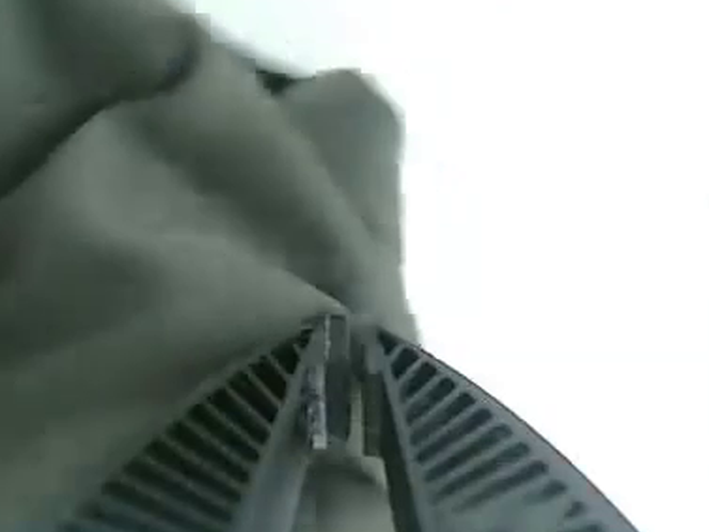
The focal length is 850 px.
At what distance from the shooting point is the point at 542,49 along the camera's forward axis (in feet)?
0.46

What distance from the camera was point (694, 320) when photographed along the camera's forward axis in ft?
0.53

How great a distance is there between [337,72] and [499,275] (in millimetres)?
49

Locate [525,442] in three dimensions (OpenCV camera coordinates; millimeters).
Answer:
(20, 21, 101)

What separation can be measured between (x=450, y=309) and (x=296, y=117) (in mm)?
49

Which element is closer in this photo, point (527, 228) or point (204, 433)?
point (204, 433)

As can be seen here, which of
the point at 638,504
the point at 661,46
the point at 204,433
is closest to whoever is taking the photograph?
the point at 204,433

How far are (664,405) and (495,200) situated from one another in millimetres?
57

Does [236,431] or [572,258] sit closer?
[236,431]

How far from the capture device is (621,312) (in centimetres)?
16.1

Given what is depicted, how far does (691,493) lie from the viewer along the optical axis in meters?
0.18

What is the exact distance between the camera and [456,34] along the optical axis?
141 mm

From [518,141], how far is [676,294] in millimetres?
44

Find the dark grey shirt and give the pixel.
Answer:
[21, 243]

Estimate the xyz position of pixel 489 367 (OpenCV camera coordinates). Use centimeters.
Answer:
(2.7, 2.0, 16.8)

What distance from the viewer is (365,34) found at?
14.1cm

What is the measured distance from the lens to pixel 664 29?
13.8cm

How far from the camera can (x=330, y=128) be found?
142mm
